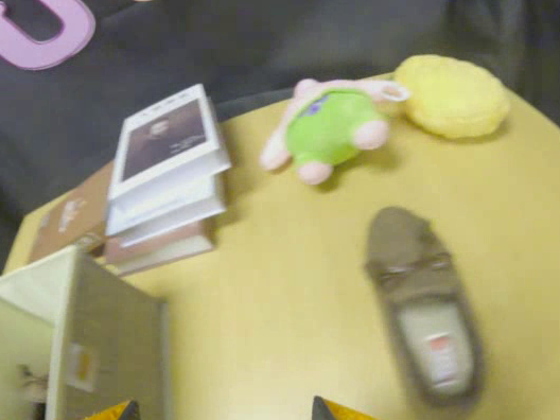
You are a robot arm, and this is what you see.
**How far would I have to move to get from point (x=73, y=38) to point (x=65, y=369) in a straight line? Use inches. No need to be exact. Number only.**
30

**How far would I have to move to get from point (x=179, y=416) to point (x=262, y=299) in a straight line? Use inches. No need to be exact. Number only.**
7

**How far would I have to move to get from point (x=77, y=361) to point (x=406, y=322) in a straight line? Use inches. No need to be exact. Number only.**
11

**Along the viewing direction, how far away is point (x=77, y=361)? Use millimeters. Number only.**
231

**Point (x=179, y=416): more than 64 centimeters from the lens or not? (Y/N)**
N

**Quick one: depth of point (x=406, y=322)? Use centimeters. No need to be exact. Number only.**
26

